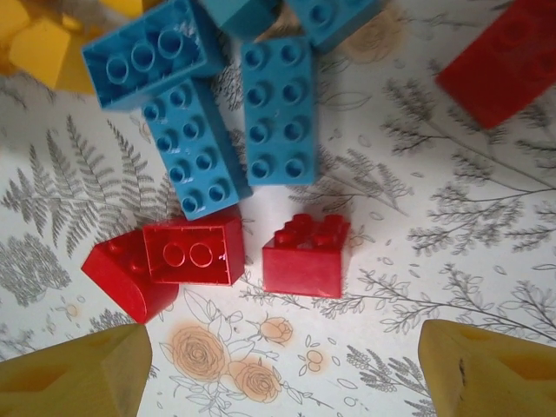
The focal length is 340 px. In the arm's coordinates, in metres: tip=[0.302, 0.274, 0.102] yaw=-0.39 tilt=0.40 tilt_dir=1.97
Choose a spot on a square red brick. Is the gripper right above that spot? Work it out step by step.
Square red brick: pixel (305, 251)
Spot straight below the gripper: (312, 284)
Error right in the picture ~ -0.003 m
Error up in the picture ~ 0.013 m
Picture right, in the arm's axes = (cos(yaw), sin(yaw)) = (cos(-0.39), sin(-0.39)) = (0.925, -0.380)
Picture up, in the arm's axes = (-sin(yaw), cos(yaw)) = (0.380, 0.925)
Move = error right * picture right + error up * picture up = -0.003 * (0.925, -0.380) + 0.013 * (0.380, 0.925) = (0.002, 0.013) m
Target = tip + move = (0.302, 0.274) + (0.002, 0.013) = (0.304, 0.287) m
Distance to move = sqrt(0.002**2 + 0.013**2) = 0.013 m
Lined up (within 0.02 m)? 0.013 < 0.02, so yes
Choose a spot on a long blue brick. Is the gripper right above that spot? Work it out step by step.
Long blue brick: pixel (278, 113)
Spot straight below the gripper: (312, 284)
Error right in the picture ~ -0.021 m
Error up in the picture ~ 0.068 m
Picture right, in the arm's axes = (cos(yaw), sin(yaw)) = (cos(-0.39), sin(-0.39)) = (0.925, -0.380)
Picture up, in the arm's axes = (-sin(yaw), cos(yaw)) = (0.380, 0.925)
Move = error right * picture right + error up * picture up = -0.021 * (0.925, -0.380) + 0.068 * (0.380, 0.925) = (0.006, 0.071) m
Target = tip + move = (0.302, 0.274) + (0.006, 0.071) = (0.308, 0.345) m
Distance to move = sqrt(0.006**2 + 0.071**2) = 0.071 m
Lined up (within 0.02 m)? 0.071 >= 0.02, so no
